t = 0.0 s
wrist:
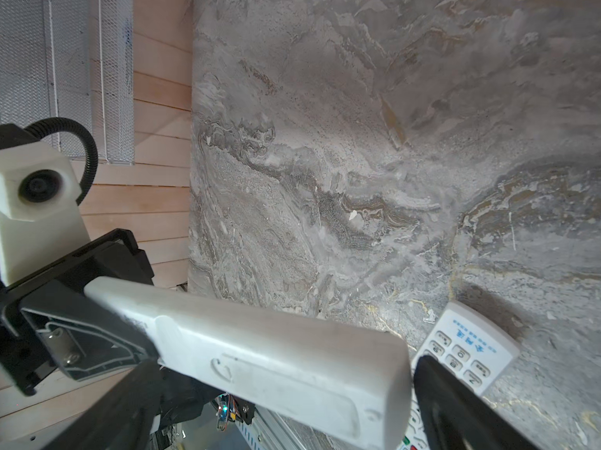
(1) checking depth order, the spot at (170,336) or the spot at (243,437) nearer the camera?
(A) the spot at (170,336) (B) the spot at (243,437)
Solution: A
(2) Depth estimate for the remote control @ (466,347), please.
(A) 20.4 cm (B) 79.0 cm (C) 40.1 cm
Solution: A
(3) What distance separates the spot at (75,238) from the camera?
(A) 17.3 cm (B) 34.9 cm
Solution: A
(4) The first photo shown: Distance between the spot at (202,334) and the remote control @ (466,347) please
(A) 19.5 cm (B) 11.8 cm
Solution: A
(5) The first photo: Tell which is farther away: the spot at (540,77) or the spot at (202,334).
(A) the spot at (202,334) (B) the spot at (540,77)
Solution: B
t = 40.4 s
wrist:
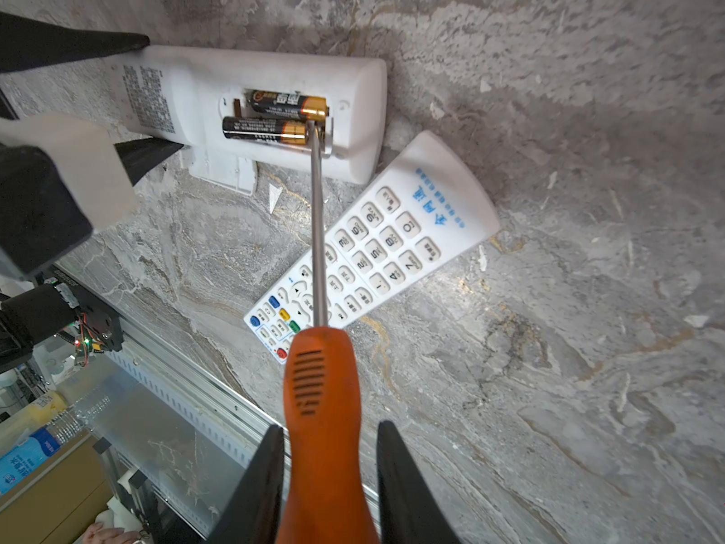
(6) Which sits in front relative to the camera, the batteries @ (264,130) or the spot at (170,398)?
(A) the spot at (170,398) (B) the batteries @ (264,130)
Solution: B
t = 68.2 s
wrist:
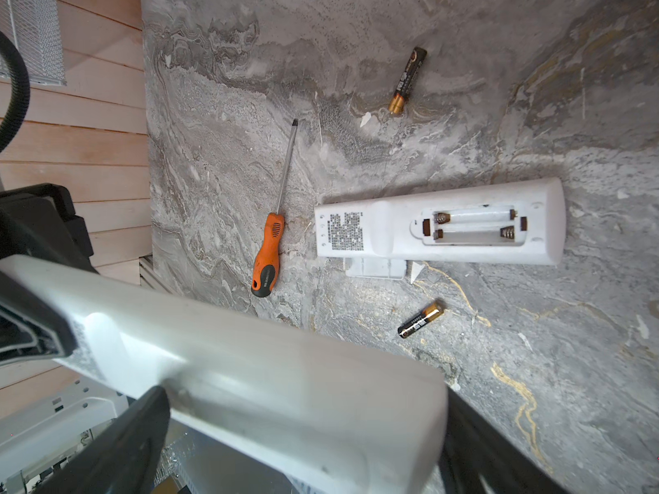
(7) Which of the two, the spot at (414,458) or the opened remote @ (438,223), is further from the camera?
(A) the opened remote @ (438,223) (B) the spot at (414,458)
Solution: A
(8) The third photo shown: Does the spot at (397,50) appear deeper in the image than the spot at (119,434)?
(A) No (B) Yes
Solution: B
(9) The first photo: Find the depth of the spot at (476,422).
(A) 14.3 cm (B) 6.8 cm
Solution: B
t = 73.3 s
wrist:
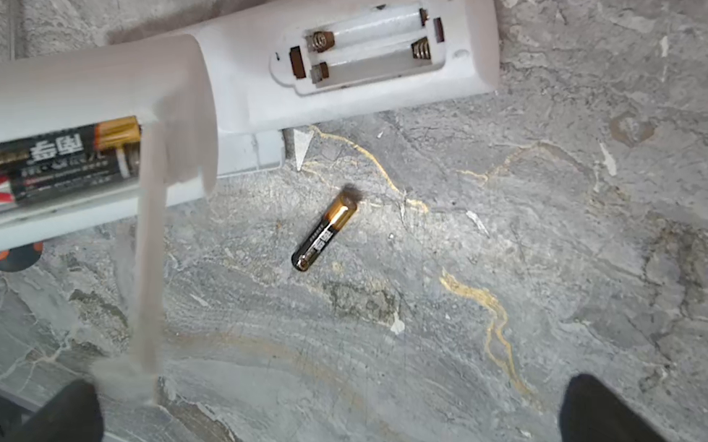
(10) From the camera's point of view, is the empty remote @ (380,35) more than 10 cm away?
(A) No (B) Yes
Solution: B
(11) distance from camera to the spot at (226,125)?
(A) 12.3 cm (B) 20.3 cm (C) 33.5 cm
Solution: B
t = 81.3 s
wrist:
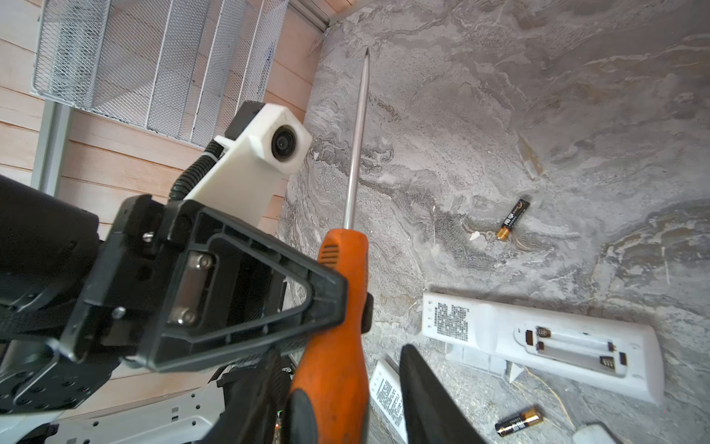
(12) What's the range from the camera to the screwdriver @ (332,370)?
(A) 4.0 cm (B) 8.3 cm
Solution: B
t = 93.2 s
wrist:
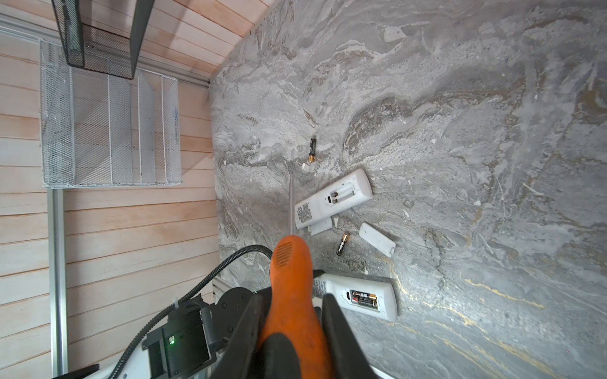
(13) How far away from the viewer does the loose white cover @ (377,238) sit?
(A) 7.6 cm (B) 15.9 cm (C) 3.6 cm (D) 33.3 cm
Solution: D
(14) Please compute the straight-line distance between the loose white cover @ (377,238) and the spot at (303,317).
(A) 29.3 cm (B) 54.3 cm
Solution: A
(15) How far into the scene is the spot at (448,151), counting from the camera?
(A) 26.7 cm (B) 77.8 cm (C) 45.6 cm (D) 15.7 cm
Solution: A
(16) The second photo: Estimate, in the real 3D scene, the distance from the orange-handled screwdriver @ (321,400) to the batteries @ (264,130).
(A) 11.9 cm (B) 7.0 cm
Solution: A
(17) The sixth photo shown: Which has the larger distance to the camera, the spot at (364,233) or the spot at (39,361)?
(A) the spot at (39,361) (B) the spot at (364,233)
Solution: A
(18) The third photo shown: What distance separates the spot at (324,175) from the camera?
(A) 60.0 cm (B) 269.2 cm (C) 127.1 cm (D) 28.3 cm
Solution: D
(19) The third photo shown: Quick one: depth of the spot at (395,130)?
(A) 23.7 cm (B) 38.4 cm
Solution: A
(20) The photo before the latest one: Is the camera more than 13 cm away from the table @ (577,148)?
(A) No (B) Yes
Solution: B
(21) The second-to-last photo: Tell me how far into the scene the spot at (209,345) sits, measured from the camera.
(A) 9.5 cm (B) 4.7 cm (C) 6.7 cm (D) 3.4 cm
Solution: A
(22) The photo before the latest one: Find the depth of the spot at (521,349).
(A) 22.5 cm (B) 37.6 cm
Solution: A
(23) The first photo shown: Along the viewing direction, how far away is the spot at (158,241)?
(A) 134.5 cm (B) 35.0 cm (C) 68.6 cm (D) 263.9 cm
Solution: C
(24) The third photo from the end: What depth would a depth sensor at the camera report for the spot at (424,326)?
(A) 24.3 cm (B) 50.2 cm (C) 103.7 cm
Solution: A
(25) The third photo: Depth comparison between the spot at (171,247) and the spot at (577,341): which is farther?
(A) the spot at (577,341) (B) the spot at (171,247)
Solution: B
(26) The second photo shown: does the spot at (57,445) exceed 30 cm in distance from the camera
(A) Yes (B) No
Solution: A
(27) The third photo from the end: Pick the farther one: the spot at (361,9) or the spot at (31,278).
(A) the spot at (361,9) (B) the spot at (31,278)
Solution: B
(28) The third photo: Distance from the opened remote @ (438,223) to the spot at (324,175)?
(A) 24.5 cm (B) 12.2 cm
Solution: B
